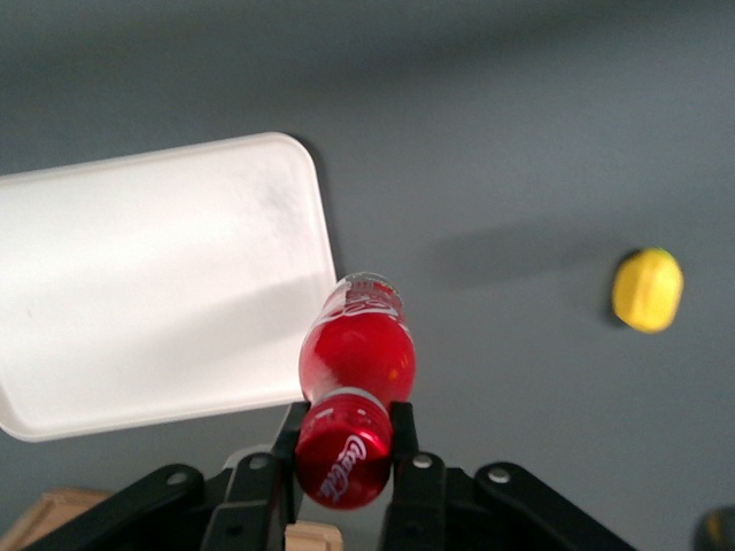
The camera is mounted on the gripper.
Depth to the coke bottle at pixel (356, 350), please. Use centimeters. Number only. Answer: 17
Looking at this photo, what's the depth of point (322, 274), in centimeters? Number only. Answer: 43
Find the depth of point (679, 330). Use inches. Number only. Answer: 19
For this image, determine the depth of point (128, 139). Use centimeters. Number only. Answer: 39
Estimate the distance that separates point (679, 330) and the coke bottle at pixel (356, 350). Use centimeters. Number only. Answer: 45
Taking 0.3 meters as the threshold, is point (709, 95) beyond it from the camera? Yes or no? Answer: Yes.
